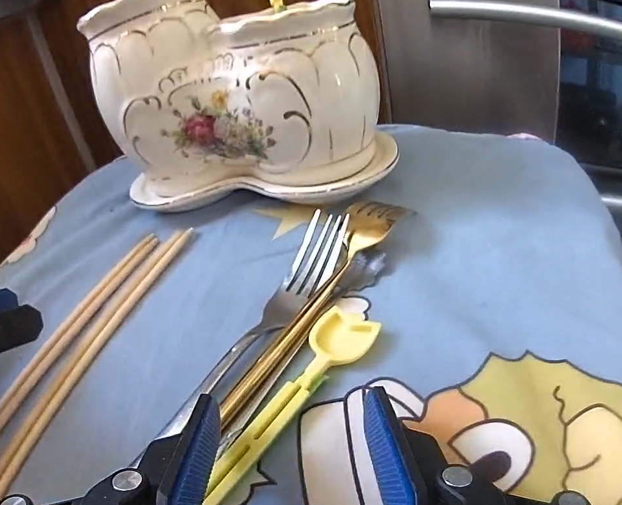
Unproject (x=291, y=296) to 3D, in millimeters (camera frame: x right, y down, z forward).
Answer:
(-9, 20, 183)

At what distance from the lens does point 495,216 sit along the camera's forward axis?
20.5cm

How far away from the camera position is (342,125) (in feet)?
0.657

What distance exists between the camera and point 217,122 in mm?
209

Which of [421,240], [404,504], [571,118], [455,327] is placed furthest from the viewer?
[571,118]

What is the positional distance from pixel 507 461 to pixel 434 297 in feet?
0.261

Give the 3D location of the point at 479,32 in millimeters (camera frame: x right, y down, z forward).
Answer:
(179, -241, 358)

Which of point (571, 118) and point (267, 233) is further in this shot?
point (571, 118)

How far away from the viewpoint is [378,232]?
0.189m

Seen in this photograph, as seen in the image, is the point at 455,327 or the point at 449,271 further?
the point at 449,271

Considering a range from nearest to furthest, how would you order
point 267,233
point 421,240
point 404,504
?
point 404,504 → point 421,240 → point 267,233

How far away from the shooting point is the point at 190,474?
0.255 feet

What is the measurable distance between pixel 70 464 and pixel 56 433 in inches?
0.81

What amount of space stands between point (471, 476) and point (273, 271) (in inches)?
5.75

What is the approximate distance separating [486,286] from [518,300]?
17mm

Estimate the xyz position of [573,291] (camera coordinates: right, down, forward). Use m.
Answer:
(0.120, 0.014, 0.155)

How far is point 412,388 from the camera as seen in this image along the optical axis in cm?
13.5

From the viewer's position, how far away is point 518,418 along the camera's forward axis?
115 millimetres

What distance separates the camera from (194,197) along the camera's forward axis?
0.779 ft

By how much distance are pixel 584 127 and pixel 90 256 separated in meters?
0.519

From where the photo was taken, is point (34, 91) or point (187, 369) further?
point (34, 91)

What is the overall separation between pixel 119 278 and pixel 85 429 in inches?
3.92

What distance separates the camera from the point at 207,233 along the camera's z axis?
0.240 meters
